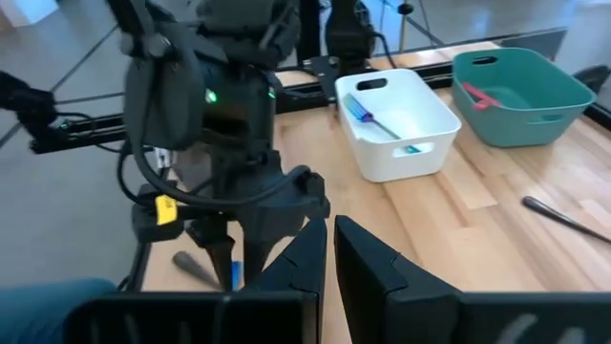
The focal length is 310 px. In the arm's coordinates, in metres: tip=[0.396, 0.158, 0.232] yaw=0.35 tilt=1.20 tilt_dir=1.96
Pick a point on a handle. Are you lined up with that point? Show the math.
Handle: pixel (531, 202)
Spot straight below the gripper: below the picture
Offset right in the picture ≈ 0.267 m
Offset up in the picture ≈ 0.211 m
Picture right, in the arm's axes = (cos(yaw), sin(yaw)) = (cos(0.35), sin(0.35)) = (0.939, 0.343)
Picture up, in the arm's axes = (-sin(yaw), cos(yaw)) = (-0.343, 0.939)
Move = offset right × picture right + offset up × picture up = 0.267 × (0.939, 0.343) + 0.211 × (-0.343, 0.939) = (0.178, 0.290) m
Goal = tip + move = (0.396, 0.158) + (0.178, 0.290) = (0.574, 0.448) m
Length of the move = √(0.178² + 0.290²) = 0.340 m
Lined up (within 0.02 m)? 0.340 ≥ 0.02, so no
